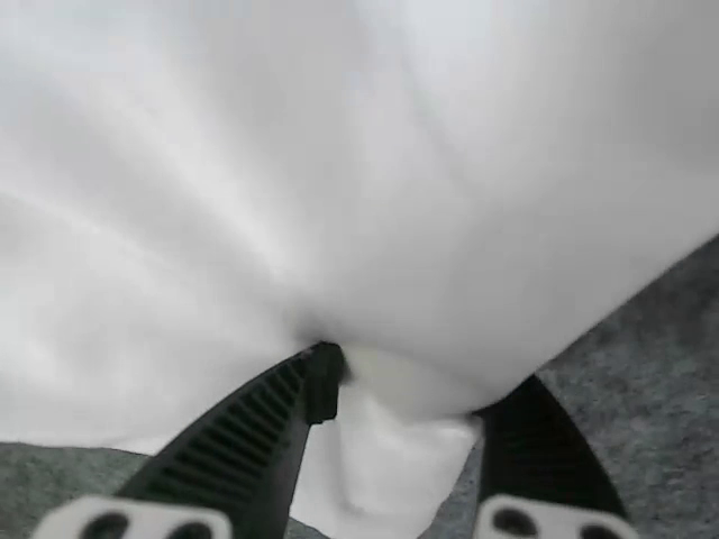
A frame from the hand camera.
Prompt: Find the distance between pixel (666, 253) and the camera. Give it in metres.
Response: Looks like 0.102 metres.

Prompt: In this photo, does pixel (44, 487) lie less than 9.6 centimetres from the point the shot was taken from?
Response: no

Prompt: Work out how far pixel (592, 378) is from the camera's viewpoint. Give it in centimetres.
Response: Depth: 11.9 centimetres.

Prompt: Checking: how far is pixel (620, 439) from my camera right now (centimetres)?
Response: It's about 13.1 centimetres away.

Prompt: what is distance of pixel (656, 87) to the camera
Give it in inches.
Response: The depth is 3.4 inches.

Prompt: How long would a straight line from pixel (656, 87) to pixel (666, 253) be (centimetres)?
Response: They're about 3.3 centimetres apart.

